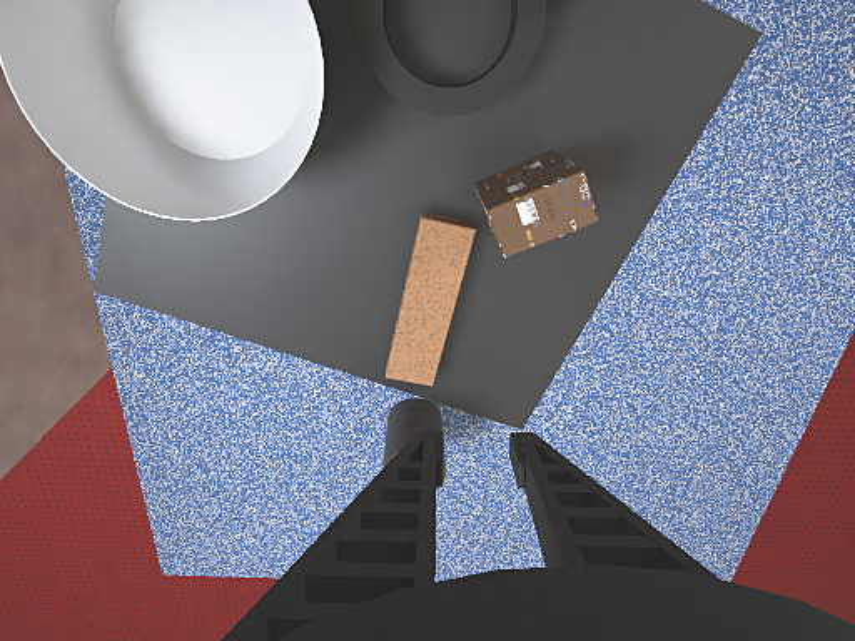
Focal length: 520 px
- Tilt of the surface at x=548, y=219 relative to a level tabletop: 0°
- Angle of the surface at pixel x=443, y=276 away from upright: 90°
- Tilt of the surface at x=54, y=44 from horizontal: 72°
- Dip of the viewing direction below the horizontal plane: 63°
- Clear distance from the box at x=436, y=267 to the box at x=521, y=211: 1.0 centimetres
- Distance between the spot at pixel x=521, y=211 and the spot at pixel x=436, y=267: 9.1 centimetres
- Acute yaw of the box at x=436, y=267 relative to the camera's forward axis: 15°
